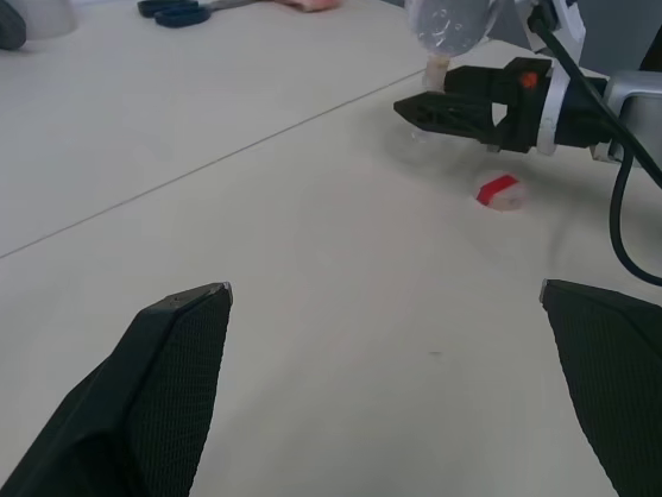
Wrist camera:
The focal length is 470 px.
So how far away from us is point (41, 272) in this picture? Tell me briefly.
I'd say 27.3 centimeters.

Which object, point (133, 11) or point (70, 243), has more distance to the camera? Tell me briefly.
Point (133, 11) is deeper.

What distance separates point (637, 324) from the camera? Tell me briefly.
Depth: 7.1 centimeters.

